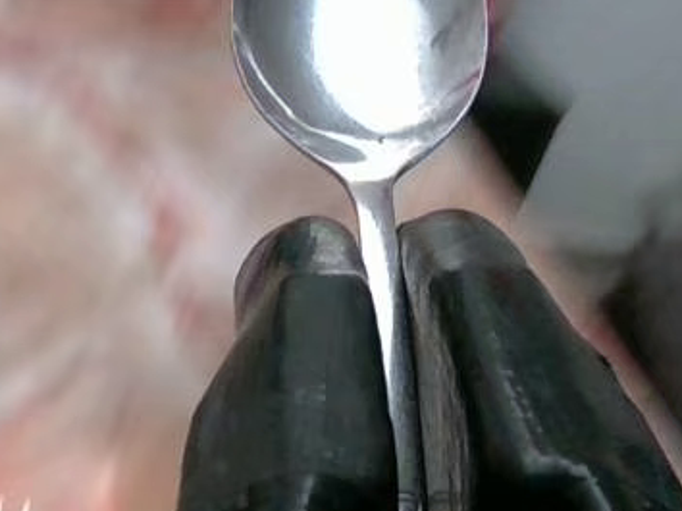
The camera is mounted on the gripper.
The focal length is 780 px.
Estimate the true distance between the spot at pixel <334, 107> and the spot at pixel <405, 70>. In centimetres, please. 1.2 cm.
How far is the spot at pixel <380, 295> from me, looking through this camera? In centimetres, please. 10.3 cm.
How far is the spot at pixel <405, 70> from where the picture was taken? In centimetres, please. 12.0 cm.
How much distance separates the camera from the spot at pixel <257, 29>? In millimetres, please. 119 mm.
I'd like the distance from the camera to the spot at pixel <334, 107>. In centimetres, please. 11.9 cm.
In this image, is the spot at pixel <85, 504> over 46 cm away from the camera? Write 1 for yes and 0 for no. 0
